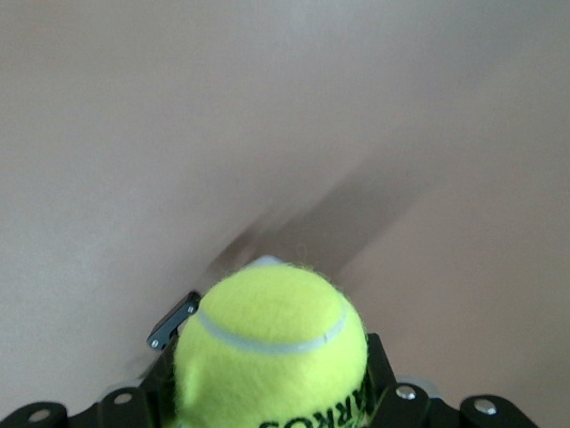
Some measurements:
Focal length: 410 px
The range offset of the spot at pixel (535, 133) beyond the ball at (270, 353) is 0.32 m.
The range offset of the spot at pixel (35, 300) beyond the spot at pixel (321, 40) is 0.08 m.
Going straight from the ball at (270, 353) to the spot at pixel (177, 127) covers 0.36 m.
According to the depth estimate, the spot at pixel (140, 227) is 0.46 m from the camera.
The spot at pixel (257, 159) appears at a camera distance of 0.44 m.
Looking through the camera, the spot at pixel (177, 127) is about 0.43 m away.
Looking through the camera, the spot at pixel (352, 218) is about 0.46 m away.
